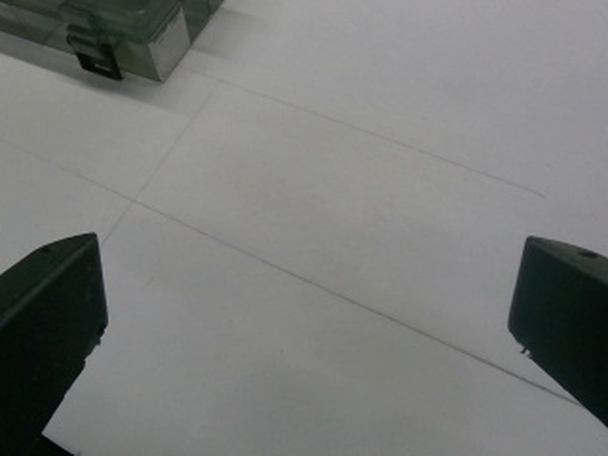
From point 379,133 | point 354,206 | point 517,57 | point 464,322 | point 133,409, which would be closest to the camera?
point 133,409

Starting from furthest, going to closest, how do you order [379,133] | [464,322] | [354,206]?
[379,133], [354,206], [464,322]

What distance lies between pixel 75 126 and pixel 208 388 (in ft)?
0.56

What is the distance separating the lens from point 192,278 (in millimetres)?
194

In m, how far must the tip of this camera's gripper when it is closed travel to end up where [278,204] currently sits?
0.10

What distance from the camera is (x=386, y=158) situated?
227mm

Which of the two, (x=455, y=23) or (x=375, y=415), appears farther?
(x=455, y=23)

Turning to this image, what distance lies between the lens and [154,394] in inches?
6.74

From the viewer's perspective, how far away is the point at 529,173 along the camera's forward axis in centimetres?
22.5

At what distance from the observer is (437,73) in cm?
25.5

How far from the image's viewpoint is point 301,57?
0.845 ft

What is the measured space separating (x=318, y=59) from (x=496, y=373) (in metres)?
0.20

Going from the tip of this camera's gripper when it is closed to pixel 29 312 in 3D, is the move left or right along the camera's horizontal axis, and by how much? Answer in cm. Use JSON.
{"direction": "left", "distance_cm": 4.2}

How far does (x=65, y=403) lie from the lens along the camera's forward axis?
0.551 feet

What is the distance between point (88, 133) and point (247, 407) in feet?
0.57

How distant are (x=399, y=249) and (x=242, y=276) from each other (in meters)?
0.08

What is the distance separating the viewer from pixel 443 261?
202 mm

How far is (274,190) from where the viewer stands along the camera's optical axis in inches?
8.51

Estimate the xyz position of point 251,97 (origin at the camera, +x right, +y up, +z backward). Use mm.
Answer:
(-31, 77, -243)

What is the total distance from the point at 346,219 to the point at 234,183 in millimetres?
62

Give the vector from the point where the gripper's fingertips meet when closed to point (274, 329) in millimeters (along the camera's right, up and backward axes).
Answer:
(-12, -39, -72)

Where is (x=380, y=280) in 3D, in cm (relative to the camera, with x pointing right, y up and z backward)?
(3.5, -2.4, -19.7)

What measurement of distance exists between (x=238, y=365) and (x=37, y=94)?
208 millimetres

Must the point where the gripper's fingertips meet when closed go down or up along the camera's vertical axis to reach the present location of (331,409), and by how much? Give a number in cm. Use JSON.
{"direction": "down", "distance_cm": 6.9}

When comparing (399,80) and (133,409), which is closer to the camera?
(133,409)

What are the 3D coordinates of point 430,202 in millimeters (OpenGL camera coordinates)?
(64, 13, -216)

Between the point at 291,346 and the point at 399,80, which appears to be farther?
the point at 399,80
